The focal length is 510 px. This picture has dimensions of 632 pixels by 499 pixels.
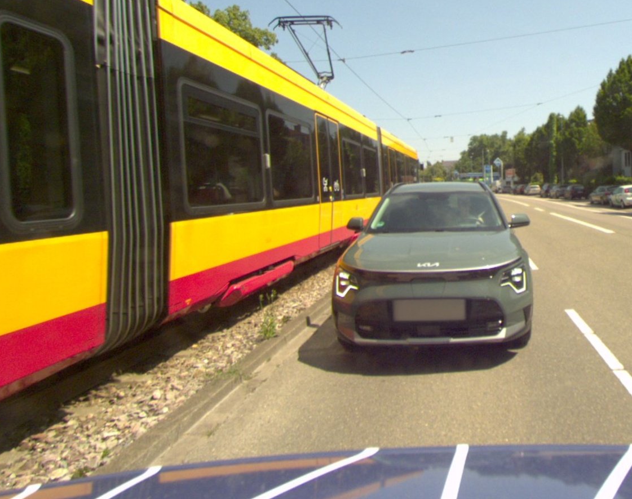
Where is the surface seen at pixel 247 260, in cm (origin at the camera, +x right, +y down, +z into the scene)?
(-69, 10, 655)

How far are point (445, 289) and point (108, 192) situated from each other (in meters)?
2.62

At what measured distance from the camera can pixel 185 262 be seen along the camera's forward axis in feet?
17.4

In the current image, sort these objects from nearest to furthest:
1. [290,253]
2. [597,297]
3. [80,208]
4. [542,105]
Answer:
1. [80,208]
2. [597,297]
3. [290,253]
4. [542,105]

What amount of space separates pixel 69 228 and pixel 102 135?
2.48 ft

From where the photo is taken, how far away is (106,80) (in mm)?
4376

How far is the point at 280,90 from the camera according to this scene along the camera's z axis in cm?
758

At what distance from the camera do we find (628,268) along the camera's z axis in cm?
834

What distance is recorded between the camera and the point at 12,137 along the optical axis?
368 cm

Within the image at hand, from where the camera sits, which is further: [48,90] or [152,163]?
[152,163]

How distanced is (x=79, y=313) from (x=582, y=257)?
910 centimetres

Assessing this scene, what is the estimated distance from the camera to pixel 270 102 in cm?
718

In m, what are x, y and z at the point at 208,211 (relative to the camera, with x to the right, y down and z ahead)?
(-1.04, -0.43, 6.04)

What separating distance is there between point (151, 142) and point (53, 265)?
141 centimetres

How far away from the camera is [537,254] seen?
10918 mm

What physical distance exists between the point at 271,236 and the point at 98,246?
2.97 m

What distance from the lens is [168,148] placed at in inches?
194

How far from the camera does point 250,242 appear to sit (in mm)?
6571

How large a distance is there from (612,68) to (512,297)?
46.3 metres

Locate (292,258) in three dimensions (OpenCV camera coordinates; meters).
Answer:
(-0.23, 0.12, 8.04)

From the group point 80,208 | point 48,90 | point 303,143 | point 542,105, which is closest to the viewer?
point 48,90

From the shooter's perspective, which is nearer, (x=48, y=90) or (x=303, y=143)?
(x=48, y=90)

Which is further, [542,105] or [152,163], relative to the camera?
[542,105]
